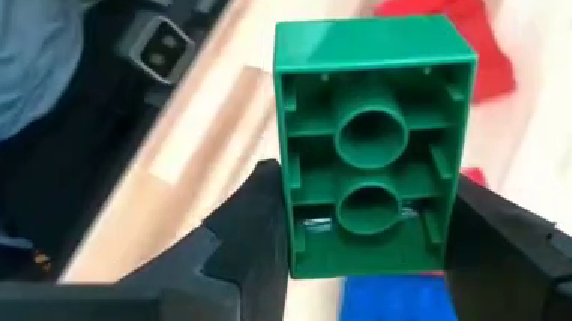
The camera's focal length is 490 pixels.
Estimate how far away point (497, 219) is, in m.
0.077
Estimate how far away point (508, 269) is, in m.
0.069
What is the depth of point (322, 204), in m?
0.098
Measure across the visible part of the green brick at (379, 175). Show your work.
Real size: about 5.0 cm
Edge pixels: (373, 20), (384, 272)
Size in the image = sqrt((384 - 373)^2 + (272 - 20)^2) = 252 px
